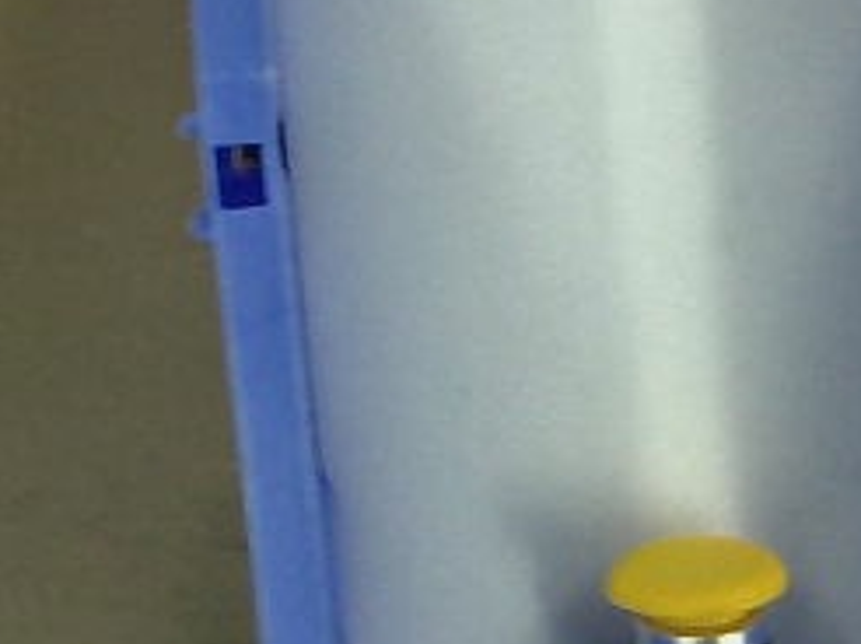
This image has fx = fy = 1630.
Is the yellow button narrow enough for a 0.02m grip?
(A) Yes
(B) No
(B)
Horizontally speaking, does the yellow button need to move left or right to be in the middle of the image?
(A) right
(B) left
(B)
